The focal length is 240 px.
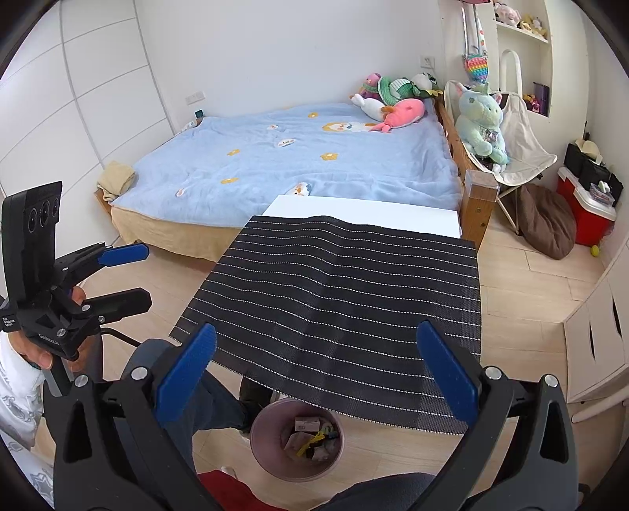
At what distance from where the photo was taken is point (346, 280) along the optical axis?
0.34 meters

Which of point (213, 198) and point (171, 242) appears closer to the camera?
point (213, 198)

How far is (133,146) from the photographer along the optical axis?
1.56m

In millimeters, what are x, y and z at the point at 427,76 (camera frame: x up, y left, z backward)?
(979, -622, -954)

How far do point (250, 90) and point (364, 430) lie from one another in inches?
81.56

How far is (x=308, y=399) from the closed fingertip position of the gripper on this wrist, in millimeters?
163

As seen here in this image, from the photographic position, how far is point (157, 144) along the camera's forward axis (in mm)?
1812

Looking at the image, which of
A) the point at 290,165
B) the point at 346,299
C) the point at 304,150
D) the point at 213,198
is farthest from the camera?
the point at 304,150

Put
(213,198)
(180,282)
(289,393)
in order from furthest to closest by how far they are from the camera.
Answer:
1. (180,282)
2. (213,198)
3. (289,393)

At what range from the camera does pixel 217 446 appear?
1.836 ft

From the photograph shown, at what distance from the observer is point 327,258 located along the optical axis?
1.239ft

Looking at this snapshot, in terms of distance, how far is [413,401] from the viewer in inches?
8.23

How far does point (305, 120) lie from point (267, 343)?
4.346 ft

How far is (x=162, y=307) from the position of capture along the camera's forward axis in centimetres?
100.6

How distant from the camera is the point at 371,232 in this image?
40.2 cm

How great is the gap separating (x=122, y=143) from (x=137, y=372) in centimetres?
236.9

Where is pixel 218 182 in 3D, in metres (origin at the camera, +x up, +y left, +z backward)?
(0.268, 0.355, -0.818)

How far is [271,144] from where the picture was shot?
1.05 m

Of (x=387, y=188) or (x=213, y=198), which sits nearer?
(x=387, y=188)

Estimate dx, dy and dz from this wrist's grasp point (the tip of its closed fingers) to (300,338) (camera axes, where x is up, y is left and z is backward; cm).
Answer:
(-6.8, 1.8, -16.1)

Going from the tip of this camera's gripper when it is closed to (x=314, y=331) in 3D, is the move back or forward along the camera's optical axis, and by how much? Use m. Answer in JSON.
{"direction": "forward", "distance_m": 0.165}

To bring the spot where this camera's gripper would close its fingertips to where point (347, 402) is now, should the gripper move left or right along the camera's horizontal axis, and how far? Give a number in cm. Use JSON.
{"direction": "right", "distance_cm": 3.5}

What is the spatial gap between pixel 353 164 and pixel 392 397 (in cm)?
70.2

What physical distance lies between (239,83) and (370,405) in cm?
201.4

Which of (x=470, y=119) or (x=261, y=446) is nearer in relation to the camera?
(x=261, y=446)

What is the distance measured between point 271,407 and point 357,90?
1.63 m

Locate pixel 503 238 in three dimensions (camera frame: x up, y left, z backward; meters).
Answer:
(0.078, -0.925, -0.921)
